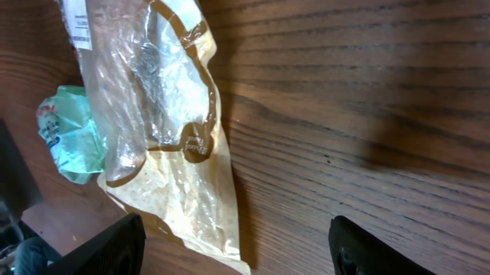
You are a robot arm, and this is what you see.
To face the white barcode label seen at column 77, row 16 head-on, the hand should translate 9.0 cm left and 7.5 cm up.
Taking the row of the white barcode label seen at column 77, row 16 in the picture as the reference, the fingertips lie below it.
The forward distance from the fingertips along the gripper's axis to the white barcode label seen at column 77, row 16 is 7.5 cm.
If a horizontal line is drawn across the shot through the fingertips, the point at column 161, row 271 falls below it.
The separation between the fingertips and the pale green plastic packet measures 15.9 cm.
